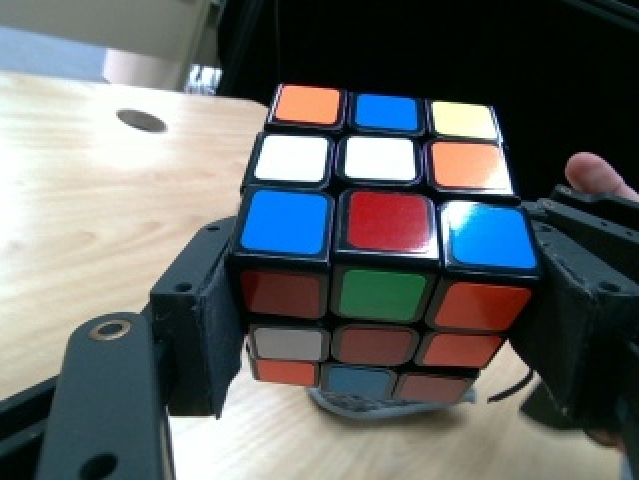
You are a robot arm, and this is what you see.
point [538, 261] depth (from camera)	8.0 centimeters
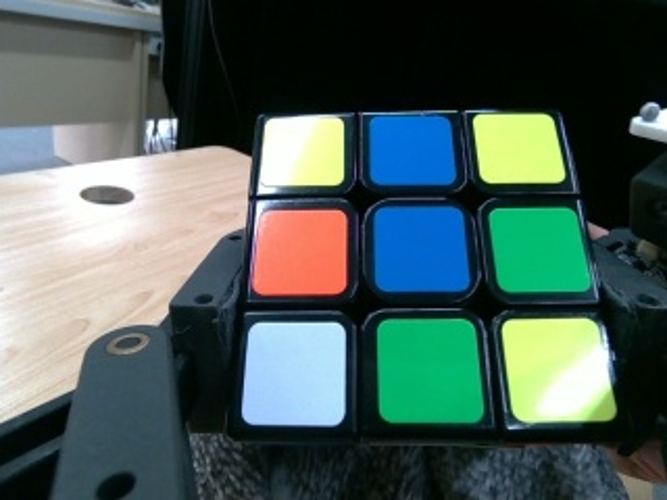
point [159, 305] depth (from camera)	32.8 centimeters
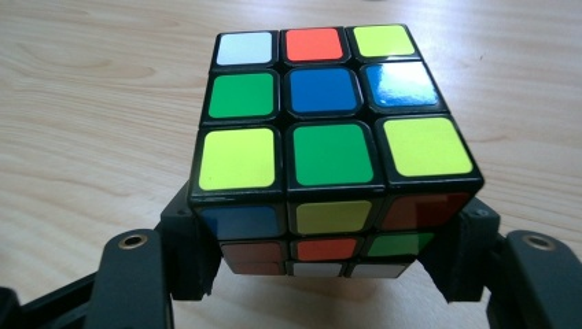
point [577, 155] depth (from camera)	15.3 centimeters
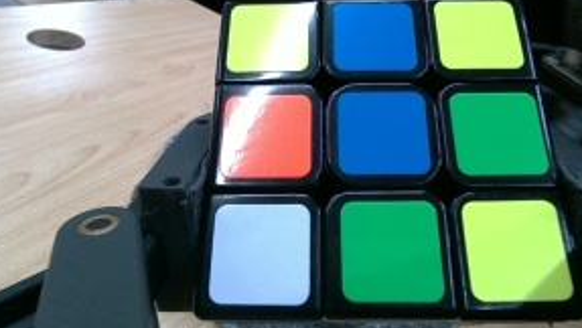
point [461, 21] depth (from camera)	8.9 centimeters
